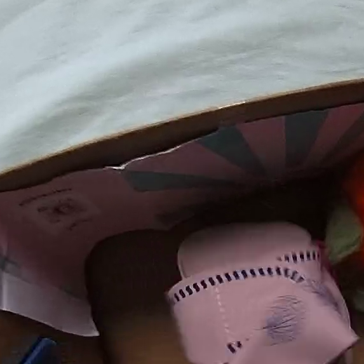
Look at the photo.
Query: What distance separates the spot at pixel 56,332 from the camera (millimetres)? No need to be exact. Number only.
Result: 166
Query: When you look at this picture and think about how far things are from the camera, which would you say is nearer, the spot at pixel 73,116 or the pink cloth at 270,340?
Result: pink cloth at 270,340
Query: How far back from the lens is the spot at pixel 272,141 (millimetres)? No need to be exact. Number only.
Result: 155
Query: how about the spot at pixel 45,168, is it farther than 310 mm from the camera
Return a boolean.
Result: false
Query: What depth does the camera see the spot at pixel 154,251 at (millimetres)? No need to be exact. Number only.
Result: 213
